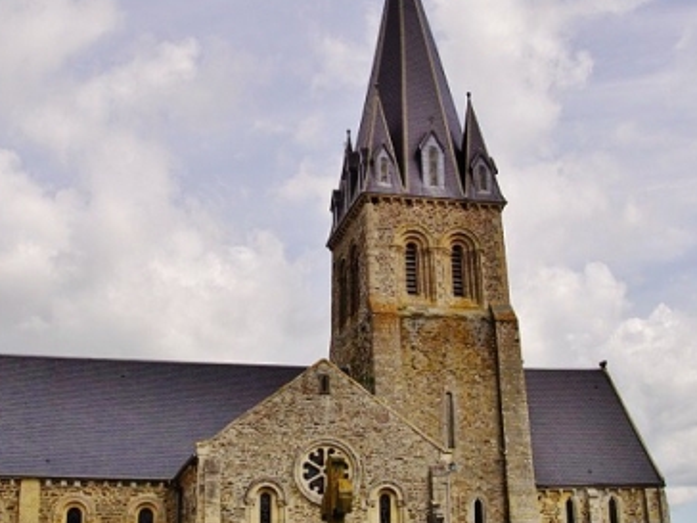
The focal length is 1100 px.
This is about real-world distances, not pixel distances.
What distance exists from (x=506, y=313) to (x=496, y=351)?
1.44m

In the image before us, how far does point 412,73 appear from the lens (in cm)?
4116

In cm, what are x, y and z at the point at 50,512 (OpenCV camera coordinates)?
(-853, 718, 3142)

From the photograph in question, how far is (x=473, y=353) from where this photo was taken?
3649 centimetres

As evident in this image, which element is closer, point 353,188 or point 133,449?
point 133,449

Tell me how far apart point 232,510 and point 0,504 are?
725 centimetres

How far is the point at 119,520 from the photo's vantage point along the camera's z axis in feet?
104

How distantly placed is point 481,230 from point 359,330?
5477 millimetres

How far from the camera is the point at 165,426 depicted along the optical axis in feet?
113

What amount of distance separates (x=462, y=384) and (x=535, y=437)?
4.35m

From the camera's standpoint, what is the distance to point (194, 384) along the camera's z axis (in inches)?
1440

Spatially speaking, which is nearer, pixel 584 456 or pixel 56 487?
pixel 56 487

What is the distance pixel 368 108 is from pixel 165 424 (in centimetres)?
1374

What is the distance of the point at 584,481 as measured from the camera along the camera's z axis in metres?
37.4

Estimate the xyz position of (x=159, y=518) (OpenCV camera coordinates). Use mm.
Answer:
(-5487, 7451, 32037)

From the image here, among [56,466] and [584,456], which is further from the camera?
[584,456]

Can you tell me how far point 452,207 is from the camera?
38092 millimetres

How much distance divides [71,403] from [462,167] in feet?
51.5

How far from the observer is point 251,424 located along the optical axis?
2959 cm

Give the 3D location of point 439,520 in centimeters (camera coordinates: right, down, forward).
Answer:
(242, 691, 2980)

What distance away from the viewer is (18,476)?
31.4 m
